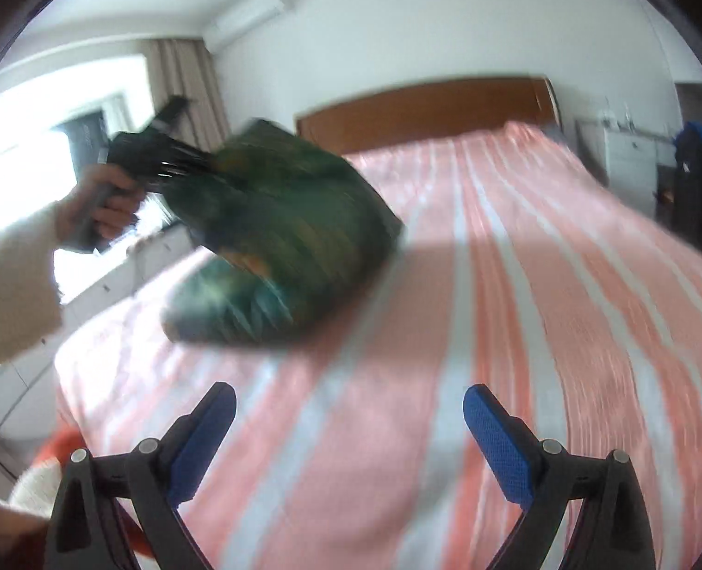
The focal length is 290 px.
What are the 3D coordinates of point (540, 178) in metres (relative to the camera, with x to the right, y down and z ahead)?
(0.722, -0.421, 0.861)

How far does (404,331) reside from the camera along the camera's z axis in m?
0.30

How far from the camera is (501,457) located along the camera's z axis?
6.7cm

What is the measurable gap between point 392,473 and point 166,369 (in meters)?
0.35

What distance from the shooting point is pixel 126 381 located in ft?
1.11

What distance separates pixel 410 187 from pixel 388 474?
1.06m

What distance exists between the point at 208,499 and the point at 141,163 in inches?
12.73

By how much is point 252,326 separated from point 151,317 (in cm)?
41.4

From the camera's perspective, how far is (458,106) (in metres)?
1.39

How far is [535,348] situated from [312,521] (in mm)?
237

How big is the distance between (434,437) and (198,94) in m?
2.84

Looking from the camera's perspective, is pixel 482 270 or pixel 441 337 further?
pixel 482 270

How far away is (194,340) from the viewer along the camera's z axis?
37.1 cm

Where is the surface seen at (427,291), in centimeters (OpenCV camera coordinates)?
(9.9, 0.7, 36.3)

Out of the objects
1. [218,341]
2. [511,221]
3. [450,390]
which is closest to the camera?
[450,390]

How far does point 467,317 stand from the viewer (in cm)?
29.5

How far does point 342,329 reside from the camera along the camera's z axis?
0.33 m

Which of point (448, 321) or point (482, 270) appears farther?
point (482, 270)

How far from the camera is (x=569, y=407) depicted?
0.16m

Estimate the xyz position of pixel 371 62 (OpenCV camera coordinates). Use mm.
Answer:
(143, -1529, 1514)

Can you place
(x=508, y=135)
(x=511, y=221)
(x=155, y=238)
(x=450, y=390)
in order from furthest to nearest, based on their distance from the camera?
(x=155, y=238), (x=508, y=135), (x=511, y=221), (x=450, y=390)

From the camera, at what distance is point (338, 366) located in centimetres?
27.5

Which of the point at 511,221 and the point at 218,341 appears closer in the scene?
the point at 218,341
